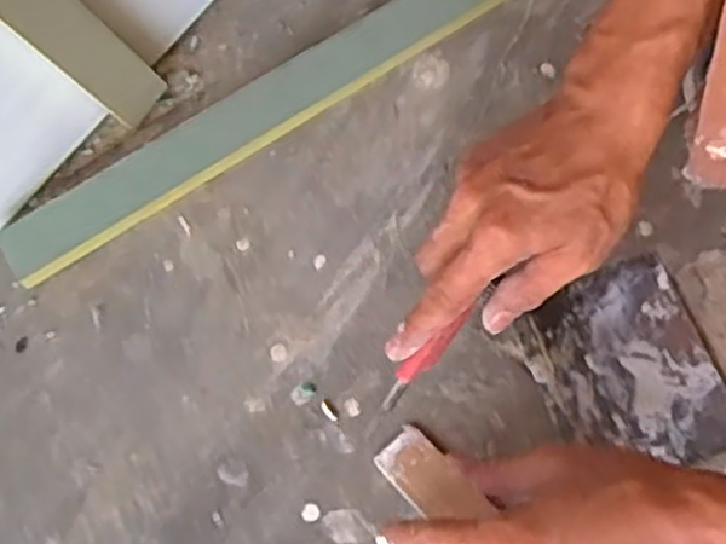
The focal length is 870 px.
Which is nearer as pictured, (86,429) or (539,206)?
(539,206)

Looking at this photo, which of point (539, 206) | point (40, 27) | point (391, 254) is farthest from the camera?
point (391, 254)

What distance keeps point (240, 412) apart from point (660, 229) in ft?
0.896

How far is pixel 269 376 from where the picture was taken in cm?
51.4

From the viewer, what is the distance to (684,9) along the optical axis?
39.5cm

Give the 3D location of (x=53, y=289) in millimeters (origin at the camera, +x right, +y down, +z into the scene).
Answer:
(-185, 9, 534)

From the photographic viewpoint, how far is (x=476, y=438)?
1.652ft

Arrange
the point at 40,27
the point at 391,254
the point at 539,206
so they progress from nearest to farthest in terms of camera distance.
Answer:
the point at 539,206 → the point at 40,27 → the point at 391,254

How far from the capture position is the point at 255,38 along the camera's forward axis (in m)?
0.578

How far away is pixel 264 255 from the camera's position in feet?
1.762

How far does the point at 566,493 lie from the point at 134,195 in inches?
11.90

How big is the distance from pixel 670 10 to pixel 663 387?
0.219m

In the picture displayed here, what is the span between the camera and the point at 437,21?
0.564 meters

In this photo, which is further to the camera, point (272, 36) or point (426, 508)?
point (272, 36)

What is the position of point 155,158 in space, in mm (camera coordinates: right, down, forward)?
(-127, -71, 538)

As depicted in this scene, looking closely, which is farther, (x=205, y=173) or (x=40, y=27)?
(x=205, y=173)

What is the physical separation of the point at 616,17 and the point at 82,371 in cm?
35.4

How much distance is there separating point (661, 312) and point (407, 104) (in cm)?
20.5

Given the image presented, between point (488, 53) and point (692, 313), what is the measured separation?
212mm

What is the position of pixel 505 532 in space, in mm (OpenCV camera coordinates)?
(64, 116, 403)

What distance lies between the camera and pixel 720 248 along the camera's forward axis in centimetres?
52.8

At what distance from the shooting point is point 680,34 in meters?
0.397

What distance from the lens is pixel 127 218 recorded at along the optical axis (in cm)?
53.8
